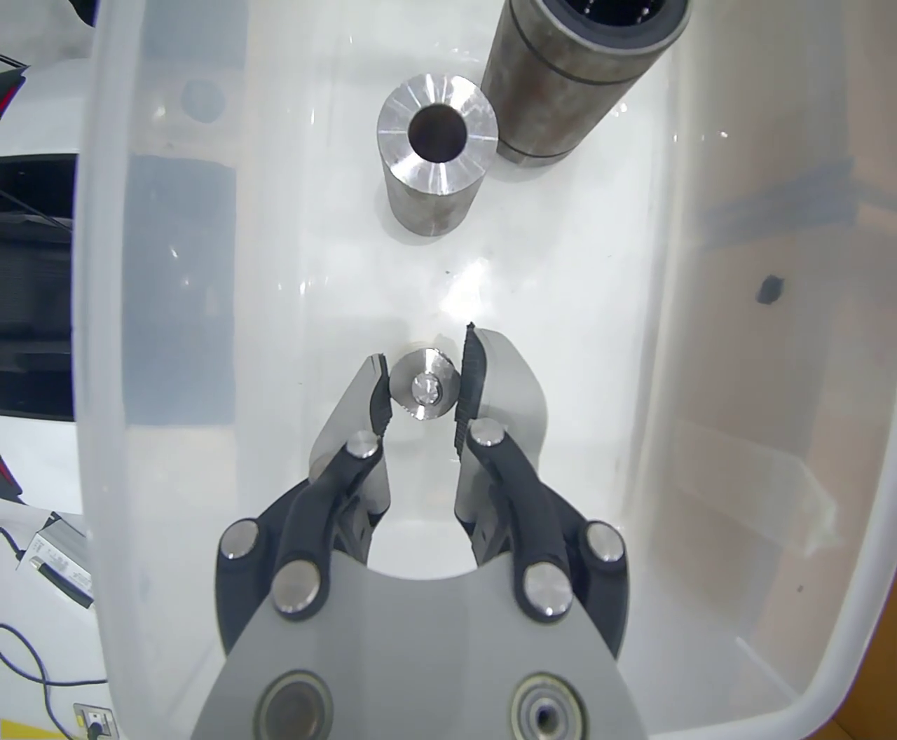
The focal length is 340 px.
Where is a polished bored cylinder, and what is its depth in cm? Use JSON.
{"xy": [436, 169], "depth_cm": 10.3}
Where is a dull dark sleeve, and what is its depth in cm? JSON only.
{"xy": [567, 85], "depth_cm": 9.7}
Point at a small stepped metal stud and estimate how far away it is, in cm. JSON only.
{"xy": [424, 394], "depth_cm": 11.4}
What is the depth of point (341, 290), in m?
0.155
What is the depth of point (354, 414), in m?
0.099
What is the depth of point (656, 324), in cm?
16.2
